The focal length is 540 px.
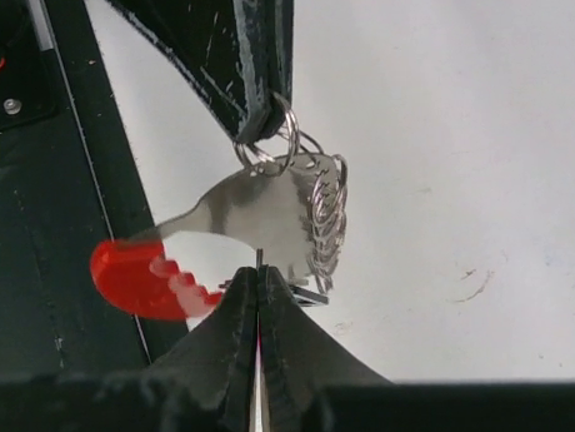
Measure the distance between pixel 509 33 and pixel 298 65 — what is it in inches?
8.09

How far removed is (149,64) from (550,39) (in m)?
0.38

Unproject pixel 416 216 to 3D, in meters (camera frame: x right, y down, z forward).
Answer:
(0.109, 0.000, 0.464)

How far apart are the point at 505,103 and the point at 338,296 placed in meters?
0.24

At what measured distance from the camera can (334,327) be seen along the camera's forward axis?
436mm

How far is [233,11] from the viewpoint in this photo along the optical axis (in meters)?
0.12

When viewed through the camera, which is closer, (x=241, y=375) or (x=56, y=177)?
(x=241, y=375)

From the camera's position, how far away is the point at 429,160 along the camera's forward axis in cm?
47.8

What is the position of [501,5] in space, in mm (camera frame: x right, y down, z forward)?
(205, -202, 524)

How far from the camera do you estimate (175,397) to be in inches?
1.35

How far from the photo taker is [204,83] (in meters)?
0.14

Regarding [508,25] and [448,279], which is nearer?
[448,279]

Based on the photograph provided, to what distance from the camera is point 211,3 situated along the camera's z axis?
0.416 feet

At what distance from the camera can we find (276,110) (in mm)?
132

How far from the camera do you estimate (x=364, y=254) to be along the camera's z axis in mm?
452

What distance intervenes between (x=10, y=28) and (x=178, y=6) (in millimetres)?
395

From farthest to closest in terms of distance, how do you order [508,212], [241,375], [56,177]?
[508,212]
[56,177]
[241,375]

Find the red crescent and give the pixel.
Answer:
[139,276]
